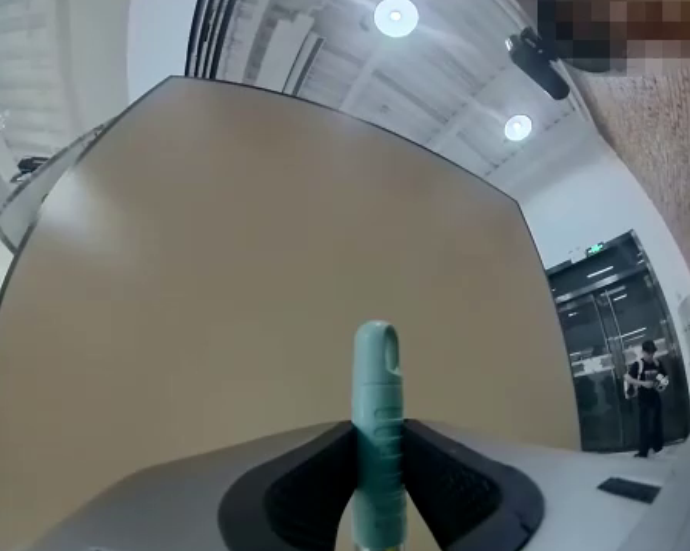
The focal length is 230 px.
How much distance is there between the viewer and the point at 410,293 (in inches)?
10.40

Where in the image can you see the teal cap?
[376, 399]

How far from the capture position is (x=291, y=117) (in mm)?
348

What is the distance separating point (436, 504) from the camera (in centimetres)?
5.8

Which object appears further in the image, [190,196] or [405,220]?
[405,220]

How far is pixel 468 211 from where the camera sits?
15.77 inches

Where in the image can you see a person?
(649, 396)

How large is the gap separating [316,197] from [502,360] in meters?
0.334

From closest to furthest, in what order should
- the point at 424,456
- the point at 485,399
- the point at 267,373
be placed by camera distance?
the point at 424,456 → the point at 267,373 → the point at 485,399

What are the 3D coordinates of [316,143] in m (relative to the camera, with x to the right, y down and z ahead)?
(-0.047, -0.198, 0.334)

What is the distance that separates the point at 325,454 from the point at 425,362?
0.617 feet

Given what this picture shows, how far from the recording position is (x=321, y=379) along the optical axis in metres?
0.191

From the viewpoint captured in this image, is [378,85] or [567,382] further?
[378,85]

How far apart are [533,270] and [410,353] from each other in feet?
1.305

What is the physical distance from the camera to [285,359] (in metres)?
0.190

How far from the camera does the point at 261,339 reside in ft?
0.629

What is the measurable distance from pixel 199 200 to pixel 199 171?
0.155 ft

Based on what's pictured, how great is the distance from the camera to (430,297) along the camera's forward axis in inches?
10.68

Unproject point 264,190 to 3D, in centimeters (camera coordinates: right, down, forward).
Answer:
(-9.4, -9.9, 26.4)
